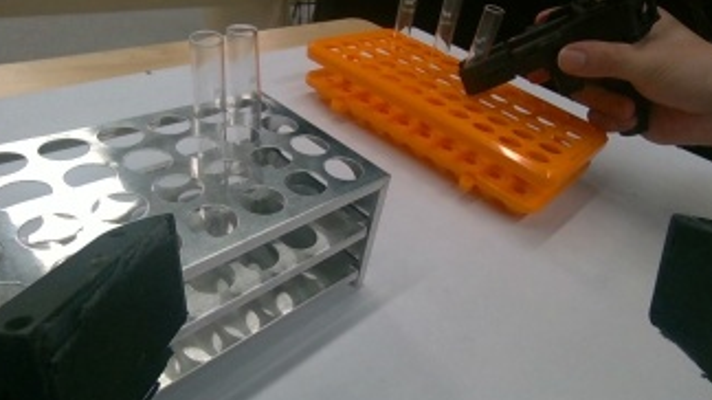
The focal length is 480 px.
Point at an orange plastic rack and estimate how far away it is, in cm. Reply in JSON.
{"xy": [510, 143], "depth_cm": 34.6}
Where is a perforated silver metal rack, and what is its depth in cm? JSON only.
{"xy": [275, 198], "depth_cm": 19.9}
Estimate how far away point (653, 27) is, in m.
0.33
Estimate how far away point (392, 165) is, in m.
0.38
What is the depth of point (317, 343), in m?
0.23
